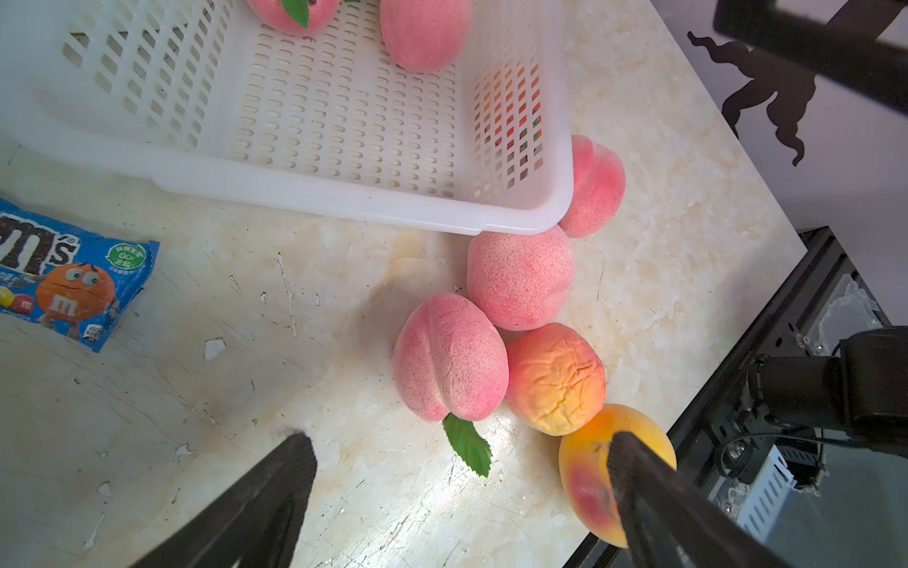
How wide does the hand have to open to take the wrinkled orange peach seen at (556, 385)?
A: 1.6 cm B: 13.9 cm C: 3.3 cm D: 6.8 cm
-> D: 6.8 cm
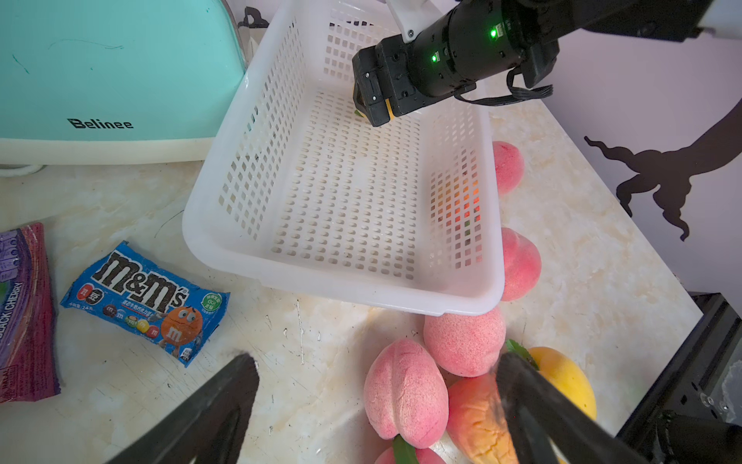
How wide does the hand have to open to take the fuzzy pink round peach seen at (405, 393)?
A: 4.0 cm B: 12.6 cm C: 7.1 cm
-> C: 7.1 cm
